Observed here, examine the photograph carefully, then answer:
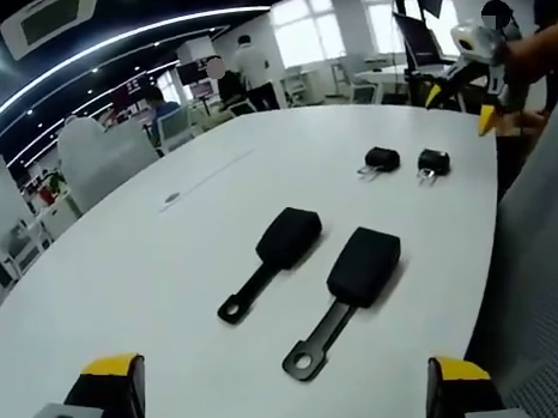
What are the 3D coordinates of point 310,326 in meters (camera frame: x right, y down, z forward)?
(0.029, 0.105, 0.210)

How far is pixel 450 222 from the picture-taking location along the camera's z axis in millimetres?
257

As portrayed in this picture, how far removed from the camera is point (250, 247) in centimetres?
32.6

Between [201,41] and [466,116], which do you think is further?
[201,41]

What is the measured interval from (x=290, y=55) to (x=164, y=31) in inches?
106.20

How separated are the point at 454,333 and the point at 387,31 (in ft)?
13.876

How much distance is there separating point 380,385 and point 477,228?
0.708ft

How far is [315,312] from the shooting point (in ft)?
0.723

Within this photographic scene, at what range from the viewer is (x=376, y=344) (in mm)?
176

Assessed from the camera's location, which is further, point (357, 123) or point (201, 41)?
point (201, 41)

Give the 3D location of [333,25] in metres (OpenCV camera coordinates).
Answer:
(0.892, -3.145, 3.421)

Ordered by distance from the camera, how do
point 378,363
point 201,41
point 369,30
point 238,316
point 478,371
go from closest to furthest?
point 478,371
point 378,363
point 238,316
point 369,30
point 201,41

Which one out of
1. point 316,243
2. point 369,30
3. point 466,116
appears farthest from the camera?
point 369,30

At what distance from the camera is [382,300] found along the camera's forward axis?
20.9cm

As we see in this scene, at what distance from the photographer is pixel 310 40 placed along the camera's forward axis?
384.5cm

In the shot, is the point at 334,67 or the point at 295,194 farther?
the point at 334,67

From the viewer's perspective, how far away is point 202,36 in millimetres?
4903

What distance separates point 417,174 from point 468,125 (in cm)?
32.1

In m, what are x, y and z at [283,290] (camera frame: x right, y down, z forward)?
(0.004, 0.084, 0.253)

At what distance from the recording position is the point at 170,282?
313 millimetres

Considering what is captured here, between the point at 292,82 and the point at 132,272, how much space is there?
173.93 inches

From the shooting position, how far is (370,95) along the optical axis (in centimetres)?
214.2

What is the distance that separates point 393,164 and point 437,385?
0.374 m
